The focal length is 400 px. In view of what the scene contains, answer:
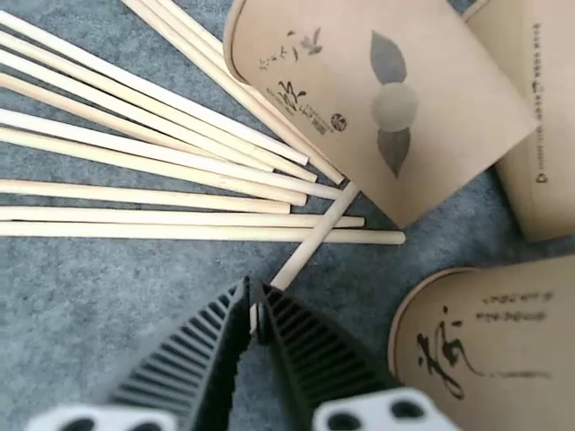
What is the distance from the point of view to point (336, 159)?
0.441 ft

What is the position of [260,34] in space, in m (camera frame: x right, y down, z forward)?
(-0.008, -0.057, 0.127)

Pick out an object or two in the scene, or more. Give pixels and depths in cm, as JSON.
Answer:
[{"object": "pale wooden chopstick", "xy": [293, 261], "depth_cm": 15.1}, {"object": "grey carpet", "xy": [107, 306], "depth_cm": 14.8}, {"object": "paper cup", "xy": [377, 98], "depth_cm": 11.2}]

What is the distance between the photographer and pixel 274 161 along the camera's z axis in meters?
0.166

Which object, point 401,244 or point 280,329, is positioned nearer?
point 280,329

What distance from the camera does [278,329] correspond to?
0.101 m

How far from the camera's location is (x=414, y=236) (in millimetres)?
162

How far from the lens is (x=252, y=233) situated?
6.16 inches

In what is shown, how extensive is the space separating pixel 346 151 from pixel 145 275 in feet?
0.285

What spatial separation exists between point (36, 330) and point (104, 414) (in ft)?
0.307

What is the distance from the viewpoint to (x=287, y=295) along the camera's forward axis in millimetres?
114

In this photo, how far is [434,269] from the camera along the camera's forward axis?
0.519 feet

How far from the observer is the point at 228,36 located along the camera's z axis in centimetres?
13.6

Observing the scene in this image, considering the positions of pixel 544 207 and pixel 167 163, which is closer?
pixel 544 207

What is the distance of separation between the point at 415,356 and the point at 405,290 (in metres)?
0.033

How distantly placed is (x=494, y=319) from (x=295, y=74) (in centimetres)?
8.7

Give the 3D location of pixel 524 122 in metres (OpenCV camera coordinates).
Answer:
(0.064, -0.025, 0.109)

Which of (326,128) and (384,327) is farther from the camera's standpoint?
(384,327)
